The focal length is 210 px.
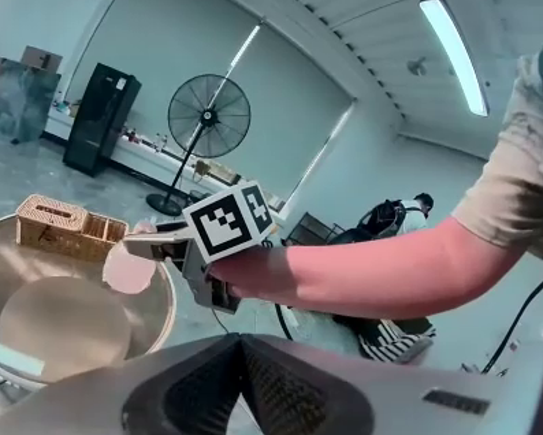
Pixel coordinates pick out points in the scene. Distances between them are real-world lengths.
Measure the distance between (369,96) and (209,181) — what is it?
2.85 metres

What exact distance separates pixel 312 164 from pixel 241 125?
5.369ft

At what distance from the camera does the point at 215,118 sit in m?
1.95

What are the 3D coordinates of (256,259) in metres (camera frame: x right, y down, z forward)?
(-0.017, 0.049, 0.235)

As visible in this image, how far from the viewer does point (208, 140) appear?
2033mm

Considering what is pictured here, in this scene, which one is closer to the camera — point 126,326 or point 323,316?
point 126,326

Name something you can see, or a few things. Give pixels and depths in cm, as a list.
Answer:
- pink container (127, 268): 25.2 cm

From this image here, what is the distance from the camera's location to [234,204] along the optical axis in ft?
0.67

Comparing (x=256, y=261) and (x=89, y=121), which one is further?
(x=89, y=121)

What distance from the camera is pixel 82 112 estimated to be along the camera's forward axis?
1.41 m

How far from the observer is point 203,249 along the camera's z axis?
0.687 feet

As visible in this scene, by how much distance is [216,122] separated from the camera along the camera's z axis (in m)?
1.97

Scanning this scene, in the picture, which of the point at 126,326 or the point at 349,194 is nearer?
the point at 126,326

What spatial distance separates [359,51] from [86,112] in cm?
347.5

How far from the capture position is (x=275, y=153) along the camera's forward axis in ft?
10.11

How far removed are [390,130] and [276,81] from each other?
2.23m

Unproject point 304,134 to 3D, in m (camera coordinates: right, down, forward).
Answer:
(0.525, -1.279, 3.110)

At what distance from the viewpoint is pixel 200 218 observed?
0.20m
